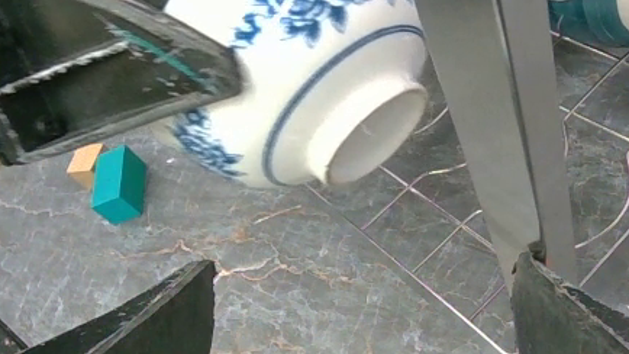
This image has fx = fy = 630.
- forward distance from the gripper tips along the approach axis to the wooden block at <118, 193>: 19.7cm
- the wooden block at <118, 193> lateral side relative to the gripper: left
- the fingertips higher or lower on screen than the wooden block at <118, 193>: lower
